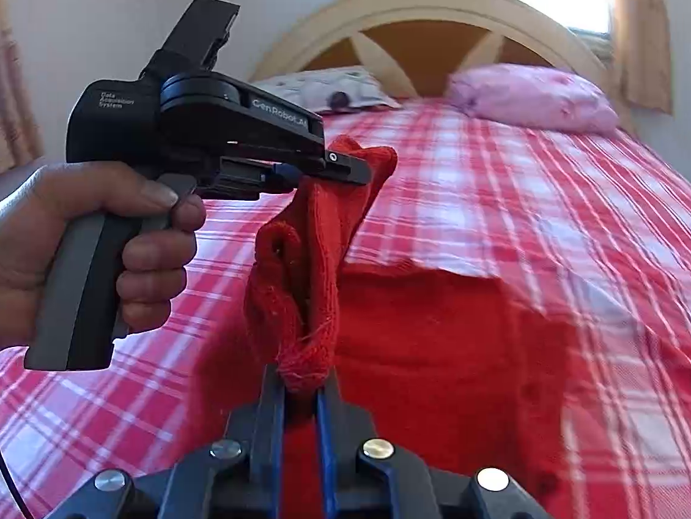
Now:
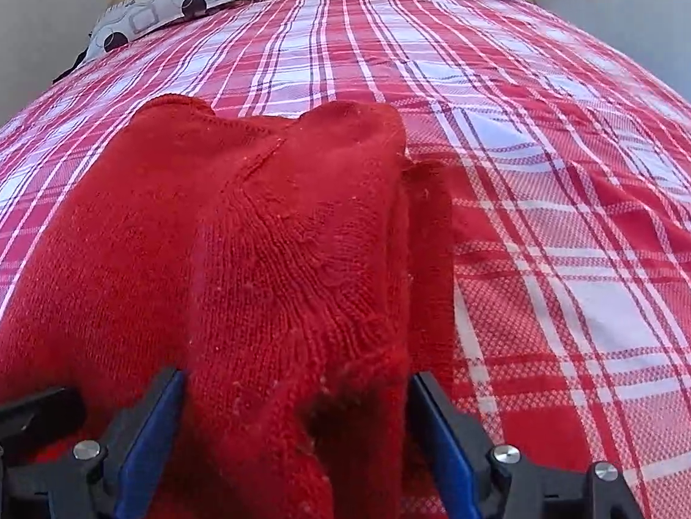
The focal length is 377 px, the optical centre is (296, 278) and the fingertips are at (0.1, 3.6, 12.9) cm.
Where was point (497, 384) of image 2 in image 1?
[582, 465]
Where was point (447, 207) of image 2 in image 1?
[565, 354]
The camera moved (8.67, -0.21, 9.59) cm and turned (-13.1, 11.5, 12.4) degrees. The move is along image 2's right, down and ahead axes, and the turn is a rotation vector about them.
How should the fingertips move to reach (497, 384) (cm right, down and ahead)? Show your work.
Same point in image 1: (582, 465)
Lens distortion: too large to triangulate
Depth ~ 12.6 cm
Right of the camera ~ 7.7 cm
Down from the camera ~ 4.1 cm
From the fingertips = (right, down, depth) - fingertips = (7.7, 4.1, 12.6) - (0.1, 3.6, 12.9) = (7.6, 0.5, -0.3) cm
Would the fingertips close on that exact spot? no
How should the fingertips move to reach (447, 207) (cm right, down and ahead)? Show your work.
Same point in image 1: (565, 354)
Lens distortion: too large to triangulate
Depth ~ 18.0 cm
Right of the camera ~ 7.8 cm
Down from the camera ~ -3.6 cm
From the fingertips = (right, down, depth) - fingertips = (7.8, -3.6, 18.0) - (0.1, 3.6, 12.9) = (7.7, -7.2, 5.1) cm
Would the fingertips close on that exact spot? no
